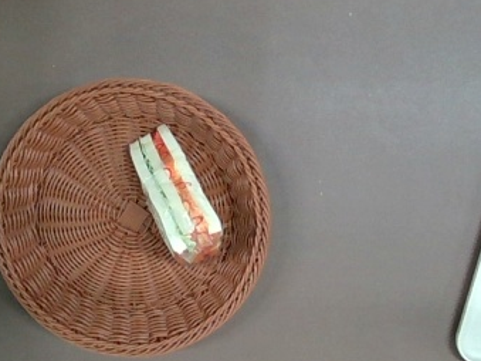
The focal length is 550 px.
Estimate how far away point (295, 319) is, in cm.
65.0
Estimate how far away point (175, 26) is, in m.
0.587
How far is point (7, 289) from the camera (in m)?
0.631
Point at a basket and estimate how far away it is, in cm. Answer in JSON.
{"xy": [63, 238], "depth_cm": 60.9}
